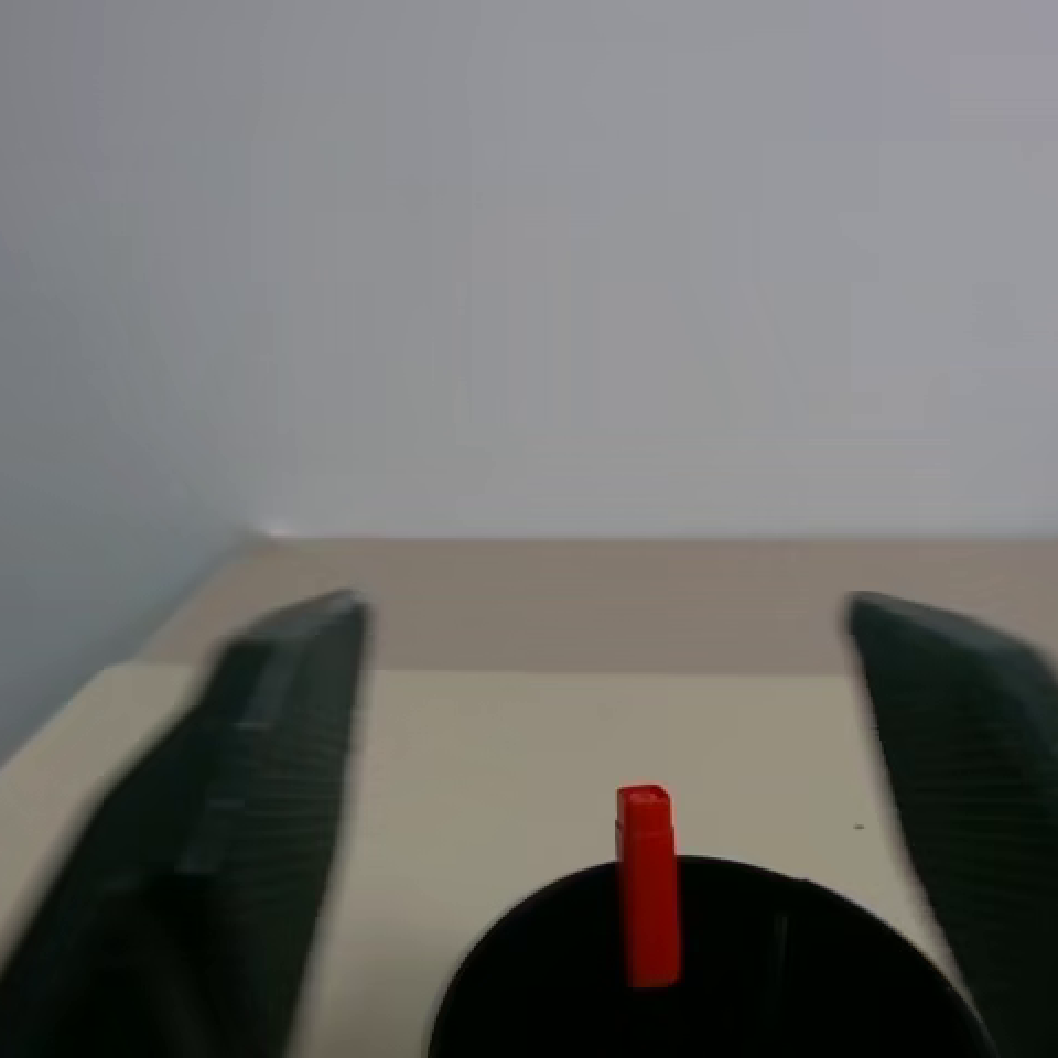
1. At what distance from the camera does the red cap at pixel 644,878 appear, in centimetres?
14.8
